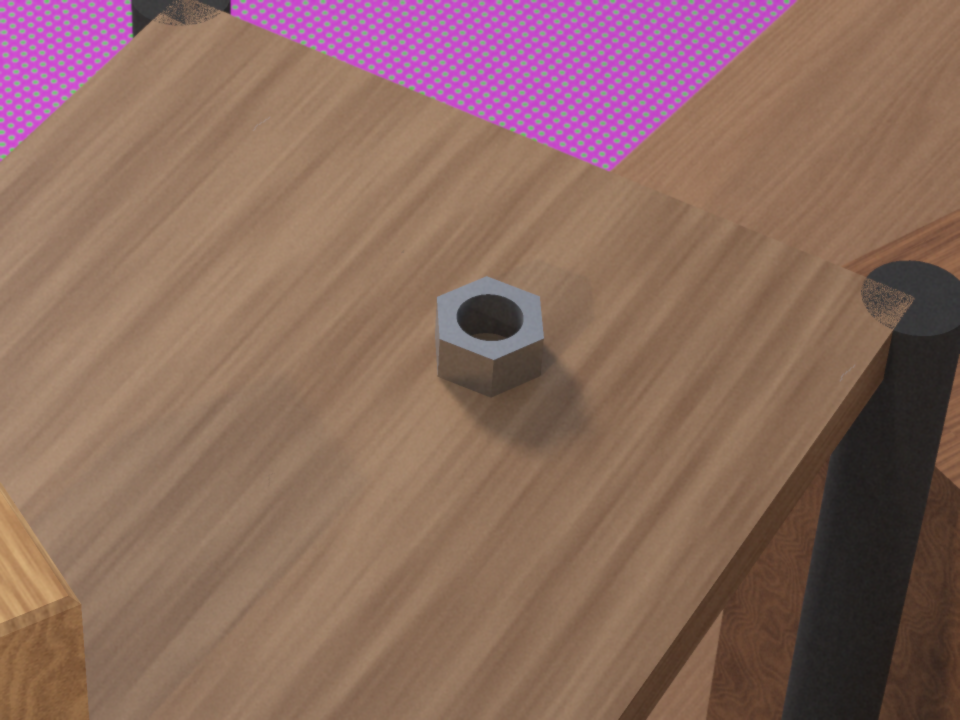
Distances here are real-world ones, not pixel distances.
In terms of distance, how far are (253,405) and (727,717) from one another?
0.831 ft

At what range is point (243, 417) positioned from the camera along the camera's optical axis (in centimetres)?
56.0

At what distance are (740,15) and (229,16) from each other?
1.992m

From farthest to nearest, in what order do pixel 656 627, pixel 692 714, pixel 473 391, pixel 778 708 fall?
pixel 692 714, pixel 778 708, pixel 473 391, pixel 656 627

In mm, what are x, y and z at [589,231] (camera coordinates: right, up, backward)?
(21, 25, -600)

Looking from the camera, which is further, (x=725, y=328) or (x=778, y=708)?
(x=778, y=708)

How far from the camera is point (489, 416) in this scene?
1.848 ft

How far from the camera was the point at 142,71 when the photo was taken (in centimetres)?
62.8

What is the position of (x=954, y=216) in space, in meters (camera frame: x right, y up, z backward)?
(0.110, 0.033, -0.712)

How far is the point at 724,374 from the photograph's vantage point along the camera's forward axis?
0.574m

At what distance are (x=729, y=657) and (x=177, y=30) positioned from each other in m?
0.228

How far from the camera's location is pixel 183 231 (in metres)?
0.595

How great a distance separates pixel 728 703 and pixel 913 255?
0.451 feet

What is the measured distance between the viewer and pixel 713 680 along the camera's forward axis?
77.6 centimetres

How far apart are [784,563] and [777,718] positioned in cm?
5.2

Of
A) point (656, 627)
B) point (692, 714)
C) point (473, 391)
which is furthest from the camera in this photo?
point (692, 714)

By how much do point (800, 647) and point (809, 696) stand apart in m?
0.012

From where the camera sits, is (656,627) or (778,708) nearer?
(656,627)

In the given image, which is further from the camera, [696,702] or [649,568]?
[696,702]

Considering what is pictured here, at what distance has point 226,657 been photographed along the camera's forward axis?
52.0 centimetres

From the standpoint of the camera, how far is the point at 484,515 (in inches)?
21.49

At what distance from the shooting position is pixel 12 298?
0.579 m

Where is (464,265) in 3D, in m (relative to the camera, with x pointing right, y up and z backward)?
(-0.003, 0.018, -0.591)
